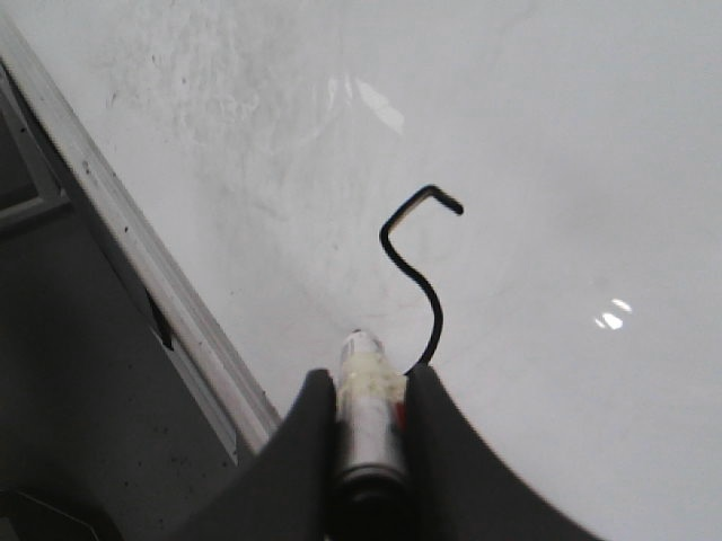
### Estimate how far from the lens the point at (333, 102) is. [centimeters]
approx. 22.9cm

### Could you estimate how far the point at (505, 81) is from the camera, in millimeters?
approx. 195mm

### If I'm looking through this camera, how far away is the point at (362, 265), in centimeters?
approx. 22.2cm

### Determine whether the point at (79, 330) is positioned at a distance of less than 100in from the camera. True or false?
true

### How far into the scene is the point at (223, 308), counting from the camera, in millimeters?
approx. 253mm

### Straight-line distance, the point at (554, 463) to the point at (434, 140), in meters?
approx. 0.121m

